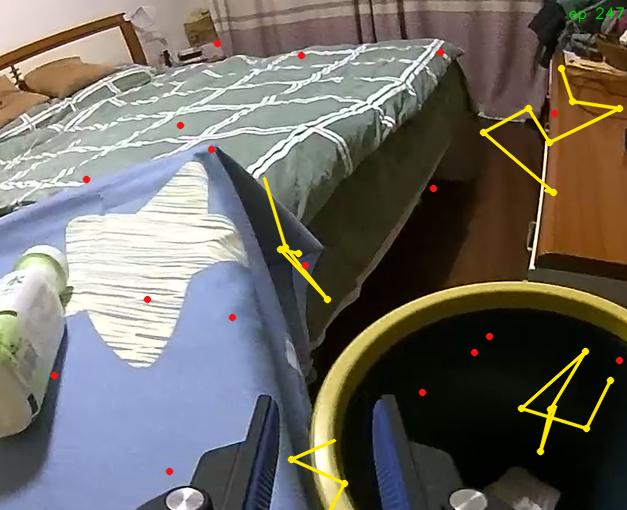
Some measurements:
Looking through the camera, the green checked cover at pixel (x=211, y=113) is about 5 ft away.
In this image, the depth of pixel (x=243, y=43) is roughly 11 ft.
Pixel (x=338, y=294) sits 3 ft from the camera.
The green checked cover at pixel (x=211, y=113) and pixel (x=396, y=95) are 2 ft apart.
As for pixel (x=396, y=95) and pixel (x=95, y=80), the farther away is pixel (x=95, y=80).
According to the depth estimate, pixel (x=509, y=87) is 9 ft from the camera.
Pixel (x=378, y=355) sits 1 ft from the camera.
